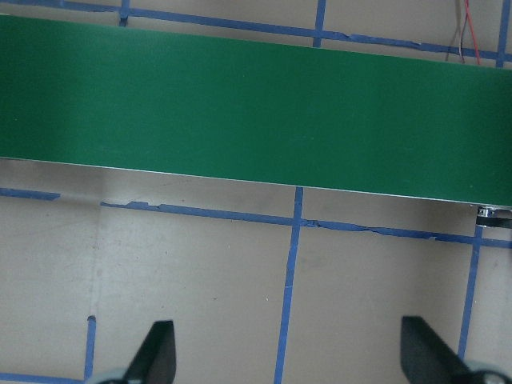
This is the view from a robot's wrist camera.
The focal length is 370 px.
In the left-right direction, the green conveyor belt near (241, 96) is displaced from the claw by 3.0cm to the left.
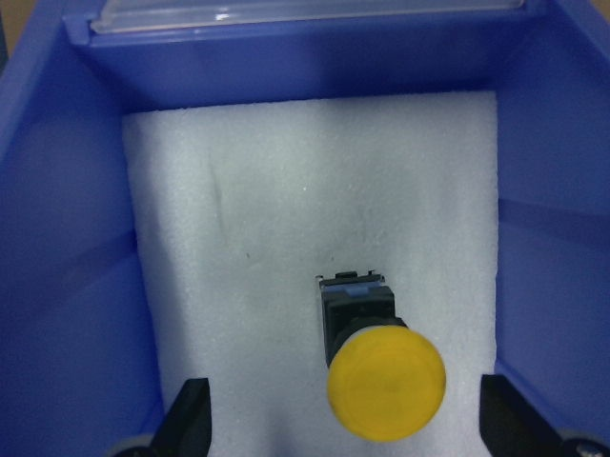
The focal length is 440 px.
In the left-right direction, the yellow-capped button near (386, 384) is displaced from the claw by 1.2cm to the right.
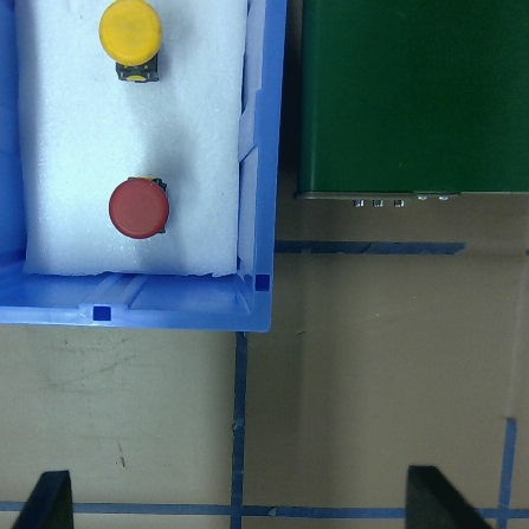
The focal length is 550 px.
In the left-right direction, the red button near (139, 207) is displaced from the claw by 4.7cm to the left.
